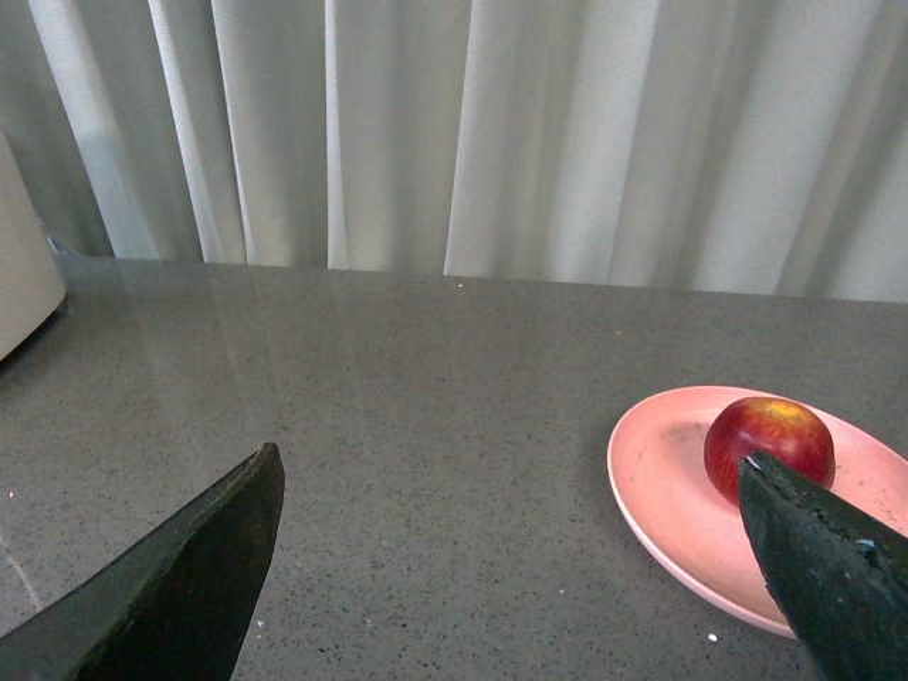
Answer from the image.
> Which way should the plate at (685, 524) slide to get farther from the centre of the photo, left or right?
right
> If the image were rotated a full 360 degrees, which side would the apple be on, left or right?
right
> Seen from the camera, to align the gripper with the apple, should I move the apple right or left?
left
